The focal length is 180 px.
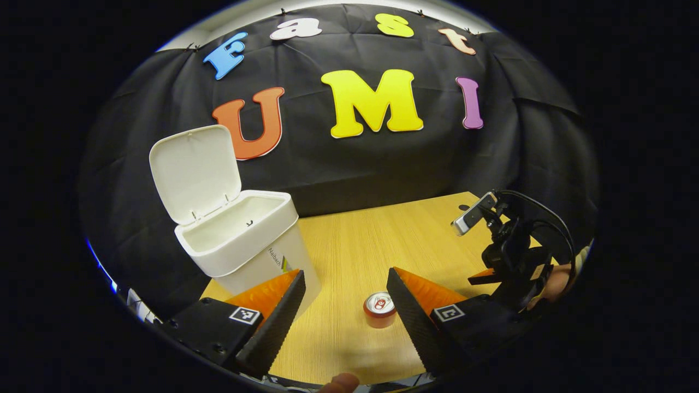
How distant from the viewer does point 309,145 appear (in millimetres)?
553

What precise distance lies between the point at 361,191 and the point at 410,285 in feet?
1.820

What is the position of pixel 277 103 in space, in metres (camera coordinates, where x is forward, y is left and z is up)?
(0.485, 0.241, 0.379)

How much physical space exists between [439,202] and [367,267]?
0.451 metres

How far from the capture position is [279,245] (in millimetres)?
244

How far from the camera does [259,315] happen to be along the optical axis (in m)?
0.063

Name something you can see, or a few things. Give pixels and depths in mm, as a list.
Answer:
- pop can (380, 308): 215 mm
- garbage bin (249, 246): 190 mm
- wooden desktop (376, 234): 551 mm

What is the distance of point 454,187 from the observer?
664 millimetres

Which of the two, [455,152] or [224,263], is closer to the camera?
[224,263]

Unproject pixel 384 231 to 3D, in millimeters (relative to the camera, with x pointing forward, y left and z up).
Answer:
(556, -123, -117)

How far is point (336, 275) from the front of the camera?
0.415 metres

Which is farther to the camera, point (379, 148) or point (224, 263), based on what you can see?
point (379, 148)

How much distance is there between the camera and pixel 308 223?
2.206ft

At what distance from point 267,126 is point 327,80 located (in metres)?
0.276

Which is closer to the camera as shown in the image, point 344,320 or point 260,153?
point 344,320

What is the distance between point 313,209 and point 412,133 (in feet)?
1.627

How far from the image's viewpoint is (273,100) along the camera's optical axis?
0.476 m

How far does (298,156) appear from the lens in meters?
0.566
